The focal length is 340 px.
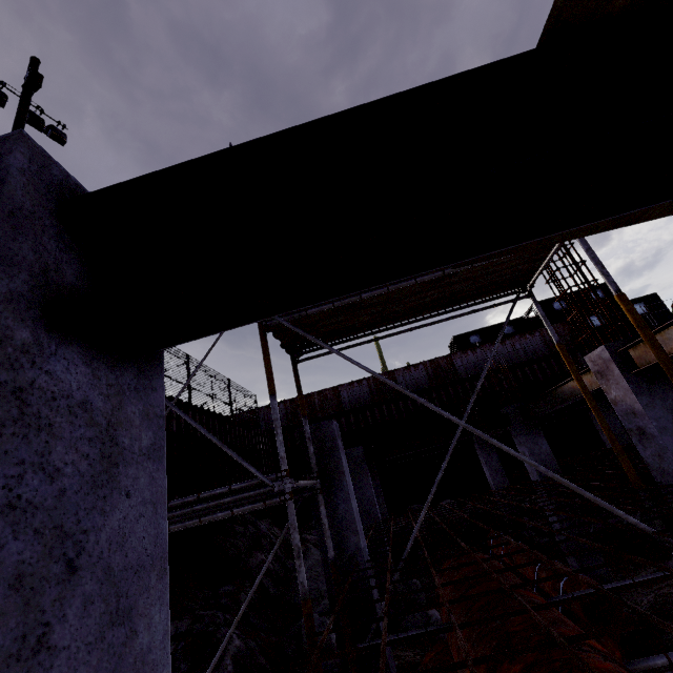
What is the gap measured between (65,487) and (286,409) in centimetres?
2324

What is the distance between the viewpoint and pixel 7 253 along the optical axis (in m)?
0.78

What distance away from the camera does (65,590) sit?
0.69 metres

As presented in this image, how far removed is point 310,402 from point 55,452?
2291cm

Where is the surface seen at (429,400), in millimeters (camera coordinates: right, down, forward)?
(5453, 3728, 19719)

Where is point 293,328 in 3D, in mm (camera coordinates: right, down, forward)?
(-517, -96, 4086)

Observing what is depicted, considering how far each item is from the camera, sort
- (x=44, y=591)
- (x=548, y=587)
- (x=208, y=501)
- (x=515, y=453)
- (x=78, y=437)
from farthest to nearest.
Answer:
(x=548, y=587)
(x=208, y=501)
(x=515, y=453)
(x=78, y=437)
(x=44, y=591)

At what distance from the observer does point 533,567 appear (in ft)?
26.1

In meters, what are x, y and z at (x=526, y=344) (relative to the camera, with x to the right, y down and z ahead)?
(12.65, 0.53, 22.42)

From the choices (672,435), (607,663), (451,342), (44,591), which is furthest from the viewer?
(451,342)

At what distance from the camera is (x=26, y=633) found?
2.00ft

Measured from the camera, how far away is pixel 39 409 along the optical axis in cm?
75

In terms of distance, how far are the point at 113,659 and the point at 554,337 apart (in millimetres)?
5793

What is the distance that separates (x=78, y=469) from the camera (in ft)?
2.62

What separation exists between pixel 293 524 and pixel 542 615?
2341mm

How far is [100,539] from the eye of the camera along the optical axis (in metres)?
0.80

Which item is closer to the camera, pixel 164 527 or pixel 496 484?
pixel 164 527

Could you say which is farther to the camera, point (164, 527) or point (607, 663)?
point (607, 663)

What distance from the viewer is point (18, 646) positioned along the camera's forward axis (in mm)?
591

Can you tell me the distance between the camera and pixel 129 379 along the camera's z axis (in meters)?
1.06

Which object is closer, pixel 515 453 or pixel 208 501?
pixel 515 453

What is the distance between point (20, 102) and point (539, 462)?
1883cm

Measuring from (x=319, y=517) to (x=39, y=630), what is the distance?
4821mm
